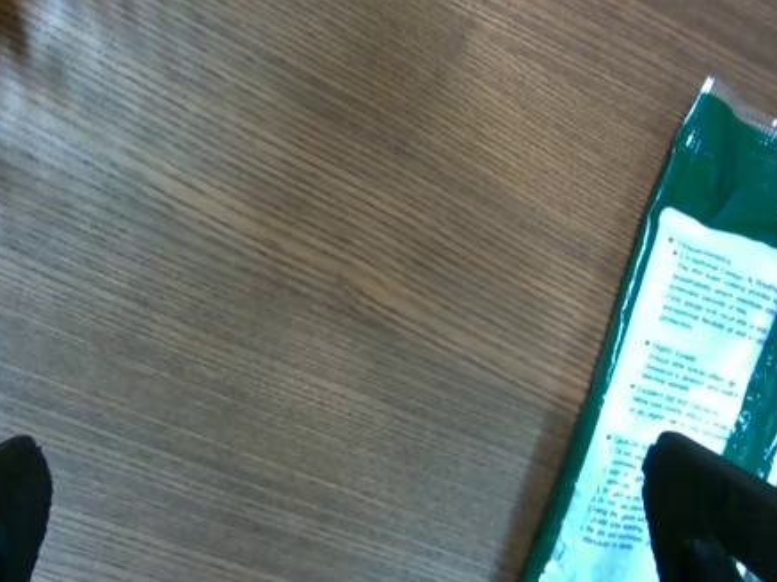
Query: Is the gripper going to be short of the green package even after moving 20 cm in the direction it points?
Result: No.
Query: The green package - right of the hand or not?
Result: Yes.
